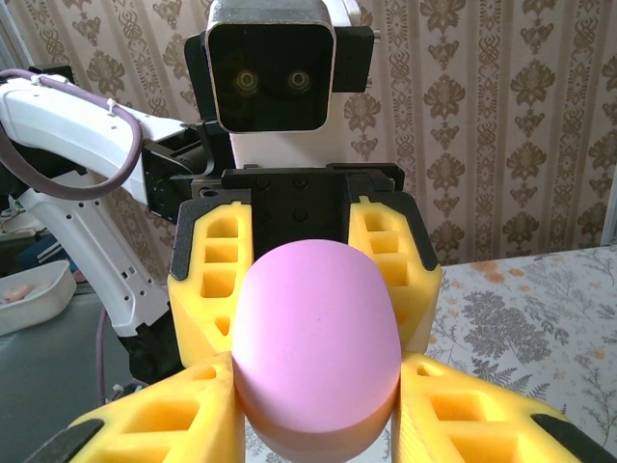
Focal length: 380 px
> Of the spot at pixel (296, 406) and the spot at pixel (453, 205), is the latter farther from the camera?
yes
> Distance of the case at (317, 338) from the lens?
The z-distance from the camera to the case at (317, 338) is 3.4 in.
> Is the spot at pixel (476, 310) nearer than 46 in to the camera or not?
yes
